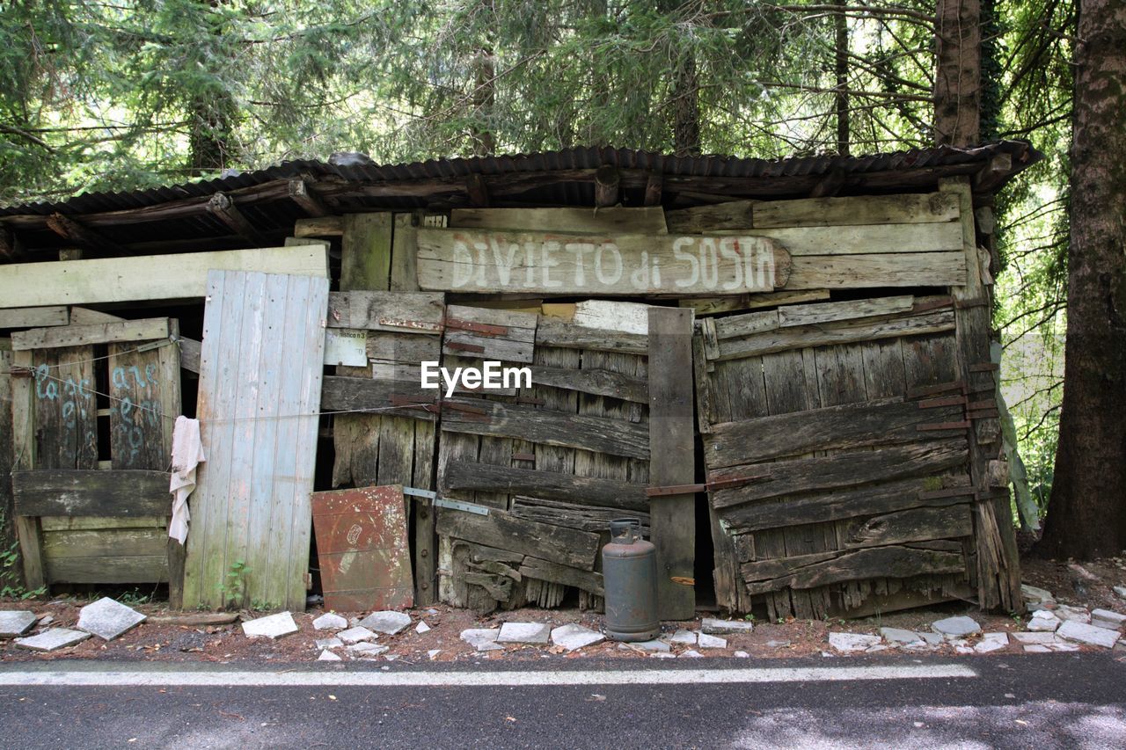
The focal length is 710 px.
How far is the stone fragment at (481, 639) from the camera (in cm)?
529.7
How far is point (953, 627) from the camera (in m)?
5.422
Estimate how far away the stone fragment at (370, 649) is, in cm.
509.8
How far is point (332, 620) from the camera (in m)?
5.539
